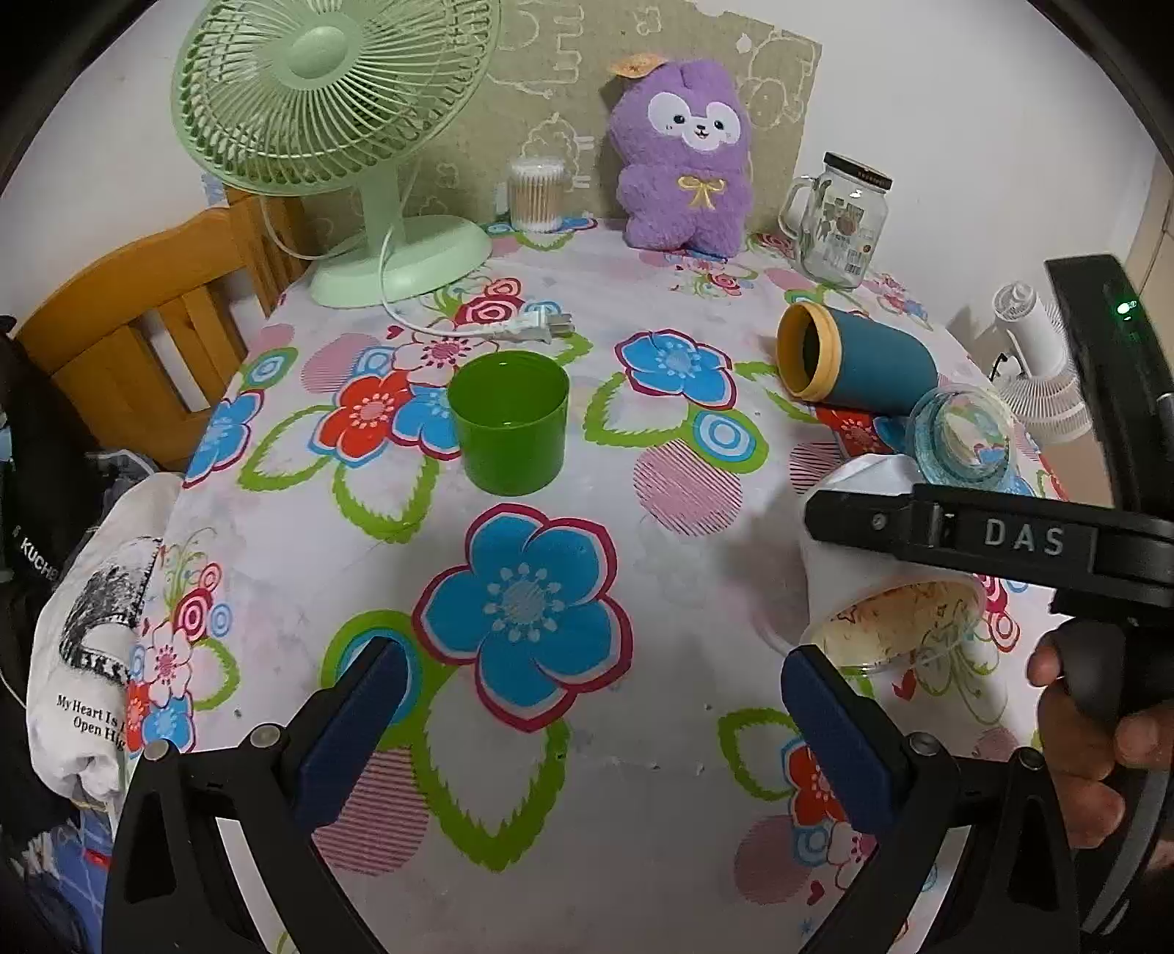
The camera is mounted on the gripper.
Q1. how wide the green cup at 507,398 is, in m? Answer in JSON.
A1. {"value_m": 0.046}

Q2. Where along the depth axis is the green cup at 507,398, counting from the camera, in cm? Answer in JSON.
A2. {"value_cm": 20.6}

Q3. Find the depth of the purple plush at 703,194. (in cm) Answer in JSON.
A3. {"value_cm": 32.7}

